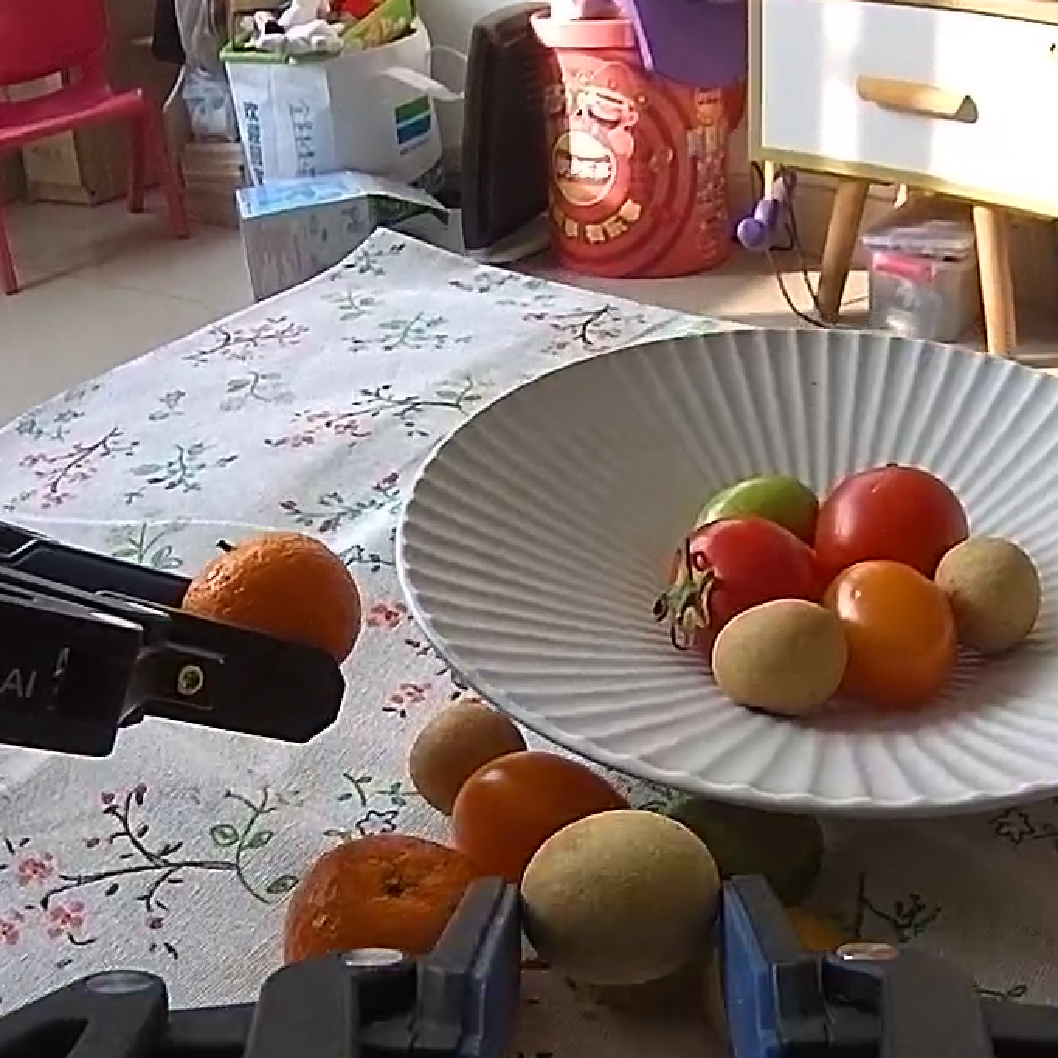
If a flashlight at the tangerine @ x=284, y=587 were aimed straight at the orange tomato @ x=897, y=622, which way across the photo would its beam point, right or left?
right
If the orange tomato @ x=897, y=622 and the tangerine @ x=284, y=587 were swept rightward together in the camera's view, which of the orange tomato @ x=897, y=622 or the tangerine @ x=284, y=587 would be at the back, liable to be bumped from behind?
the tangerine
